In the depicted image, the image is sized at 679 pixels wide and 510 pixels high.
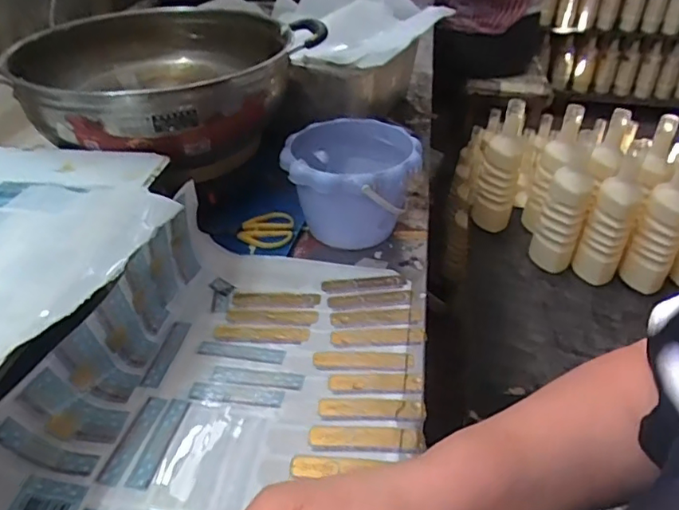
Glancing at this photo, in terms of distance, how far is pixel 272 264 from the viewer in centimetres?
63.7

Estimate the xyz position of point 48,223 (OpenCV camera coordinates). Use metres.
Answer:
(-0.249, -0.027, 0.478)

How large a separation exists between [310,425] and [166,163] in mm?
285

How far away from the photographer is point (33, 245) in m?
0.457

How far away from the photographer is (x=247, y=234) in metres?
0.662

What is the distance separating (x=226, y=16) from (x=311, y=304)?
0.408 meters

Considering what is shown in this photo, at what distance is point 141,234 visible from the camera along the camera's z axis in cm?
46.7

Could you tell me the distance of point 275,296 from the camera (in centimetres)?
59.2

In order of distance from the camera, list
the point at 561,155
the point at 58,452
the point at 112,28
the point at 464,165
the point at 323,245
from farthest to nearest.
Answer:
the point at 464,165, the point at 561,155, the point at 112,28, the point at 323,245, the point at 58,452

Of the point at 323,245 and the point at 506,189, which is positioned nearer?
the point at 323,245

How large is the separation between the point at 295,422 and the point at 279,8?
0.869 meters

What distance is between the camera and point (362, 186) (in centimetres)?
56.9

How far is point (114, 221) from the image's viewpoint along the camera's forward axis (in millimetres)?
482

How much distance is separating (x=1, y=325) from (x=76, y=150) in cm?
26.4

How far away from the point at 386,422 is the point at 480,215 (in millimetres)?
779

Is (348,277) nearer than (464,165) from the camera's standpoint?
Yes

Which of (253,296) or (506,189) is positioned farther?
(506,189)

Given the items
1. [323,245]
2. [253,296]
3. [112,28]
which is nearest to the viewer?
[253,296]

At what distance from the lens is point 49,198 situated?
509 mm

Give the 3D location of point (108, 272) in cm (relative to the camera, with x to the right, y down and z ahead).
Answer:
(-17.5, 1.4, 42.4)

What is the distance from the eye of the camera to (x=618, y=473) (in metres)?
0.333

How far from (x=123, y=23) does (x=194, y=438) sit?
638 mm

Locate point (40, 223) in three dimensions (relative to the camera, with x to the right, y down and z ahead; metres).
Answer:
(-0.255, -0.027, 0.478)
